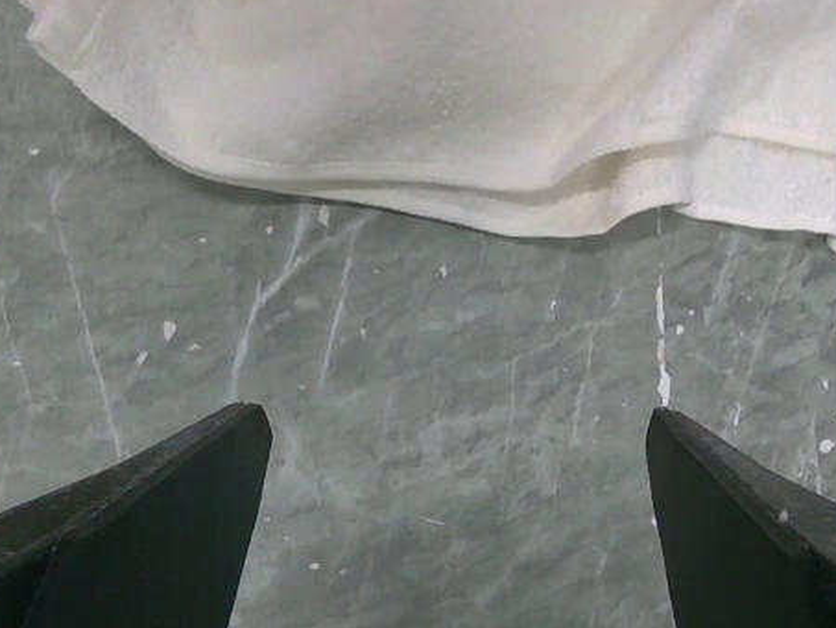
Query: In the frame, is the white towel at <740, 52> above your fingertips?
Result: Yes.
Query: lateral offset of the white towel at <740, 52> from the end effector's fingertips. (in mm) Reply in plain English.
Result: Compared with the fingertips, the white towel at <740, 52> sits off to the side by 105 mm to the right.
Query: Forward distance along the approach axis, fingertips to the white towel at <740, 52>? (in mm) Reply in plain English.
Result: The white towel at <740, 52> lies ahead of the gripper tips, along the gripper axis, by 203 mm.
